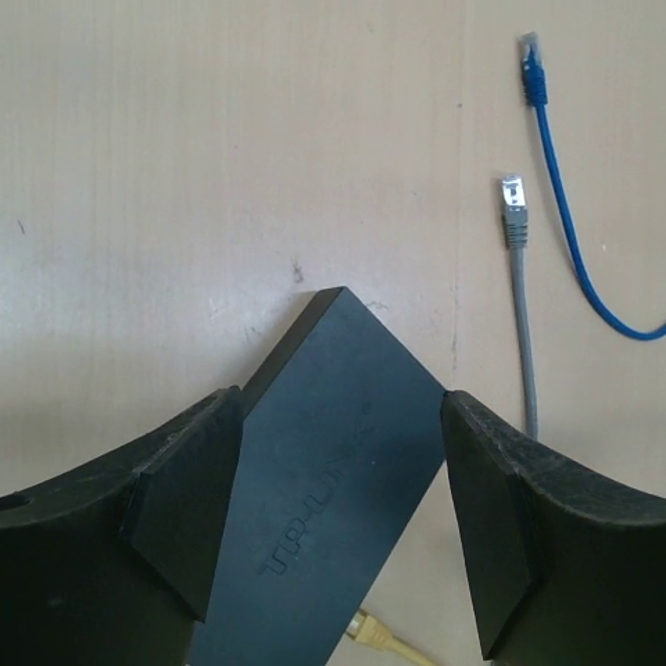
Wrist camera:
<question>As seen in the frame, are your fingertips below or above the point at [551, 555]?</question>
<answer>above</answer>
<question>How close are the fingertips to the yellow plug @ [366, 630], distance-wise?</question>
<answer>6.6 in</answer>
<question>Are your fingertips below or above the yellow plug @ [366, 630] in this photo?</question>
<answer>above</answer>
